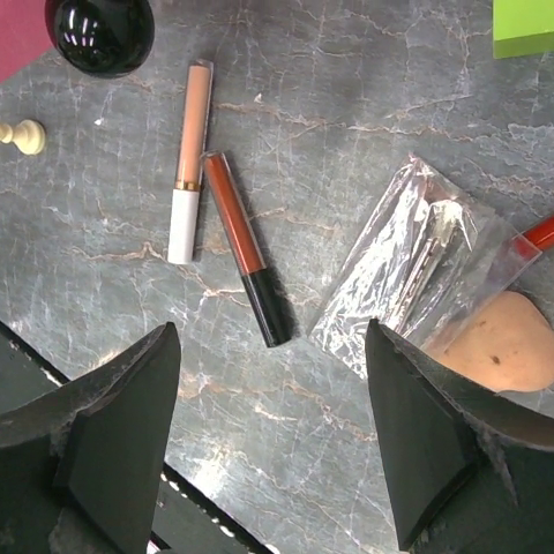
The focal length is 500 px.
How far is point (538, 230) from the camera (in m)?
0.20
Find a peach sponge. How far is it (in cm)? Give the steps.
Position in the image: (499, 343)
Edge pixels: (470, 315), (528, 392)
Apparent size = √((528 - 470)² + (392 - 315)²) = 96 px
True size ≈ 3.4 cm
Depth = focal length · true size / apparent size = 500 · 3.4 / 96 = 17.7 cm
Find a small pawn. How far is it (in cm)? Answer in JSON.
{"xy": [17, 135], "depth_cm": 30.5}
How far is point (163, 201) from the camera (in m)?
0.28
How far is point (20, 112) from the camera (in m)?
0.32
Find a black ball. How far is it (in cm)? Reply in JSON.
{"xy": [98, 29], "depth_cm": 13.8}
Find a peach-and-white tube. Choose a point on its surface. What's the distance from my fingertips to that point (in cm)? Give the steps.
Where the fingertips would meet: at (271, 334), depth ≈ 15.0 cm
Peach-and-white tube: at (188, 162), depth ≈ 25.8 cm
Ahead = object depth - fingertip depth = 25.8 - 15.0 = 10.8 cm
Right of the fingertips ≈ -4.4 cm
Down from the fingertips ≈ -7.7 cm
Total distance = √(ahead² + right² + down²) = √(10.8² + (-4.4)² + (-7.7)²) = 14.0 cm
